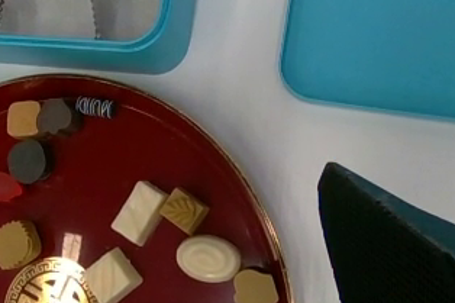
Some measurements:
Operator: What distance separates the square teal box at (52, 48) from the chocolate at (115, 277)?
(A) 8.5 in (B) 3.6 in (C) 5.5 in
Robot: C
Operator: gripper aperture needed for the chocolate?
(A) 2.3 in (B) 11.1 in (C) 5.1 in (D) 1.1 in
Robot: D
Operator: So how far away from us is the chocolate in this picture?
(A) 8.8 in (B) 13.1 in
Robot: B
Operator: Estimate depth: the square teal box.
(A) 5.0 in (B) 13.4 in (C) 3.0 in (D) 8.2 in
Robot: B
